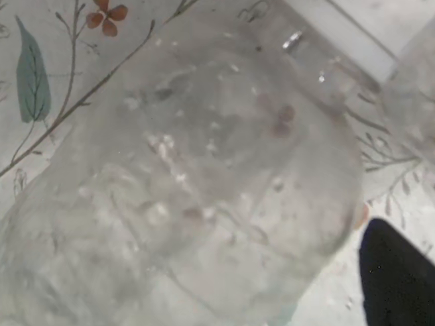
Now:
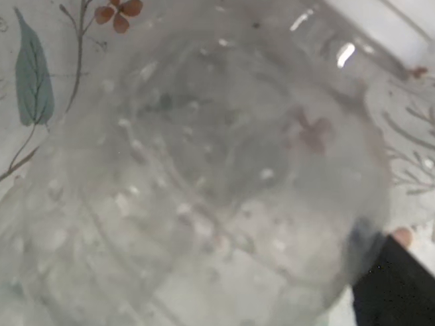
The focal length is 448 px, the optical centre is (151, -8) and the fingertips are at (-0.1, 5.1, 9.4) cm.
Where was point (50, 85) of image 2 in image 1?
[48, 85]
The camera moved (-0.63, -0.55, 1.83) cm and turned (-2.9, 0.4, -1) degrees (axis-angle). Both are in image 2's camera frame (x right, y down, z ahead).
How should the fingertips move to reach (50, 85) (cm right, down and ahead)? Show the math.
Same point in image 1: (48, 85)
Lens distortion: small
Corrected for the turn = (48, 85) rotated by (2.9, -0.4, 1) degrees = (44, 60)
Shift in y = 60 − 85 = -25 px
Pixels from centre = 60 − (-8) = 68 px
Depth = (focal length × move down − pixels from centre × move ahead) ÷ shift = (448 × (-0.55) − 68 × 1.83) ÷ (-25) = (-246.4 − 124.44) ÷ (-25) = -370.84 ÷ (-25) = 14.8 cm
Right of the camera ≈ -3.3 cm
Down from the camera ≈ 2.9 cm
From the fingertips = (right, down, depth) − fingertips = (-3.3, 2.9, 14.8) − (-0.1, 5.1, 9.4) = (-3.2, -2.2, 5.4) cm
If I closed now, would that point be between the fingertips? no
